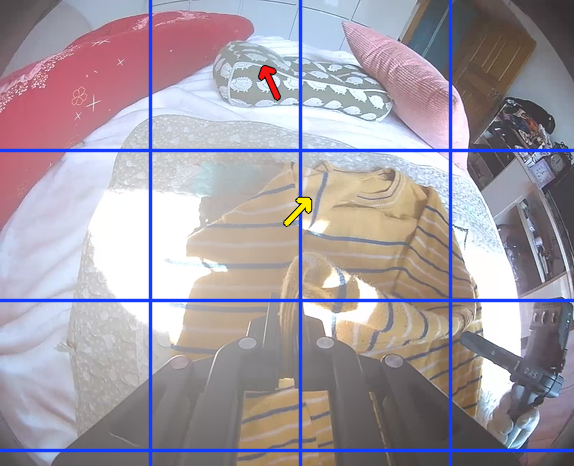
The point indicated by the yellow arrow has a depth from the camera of 0.224 m.
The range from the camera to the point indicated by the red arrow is 0.305 m.
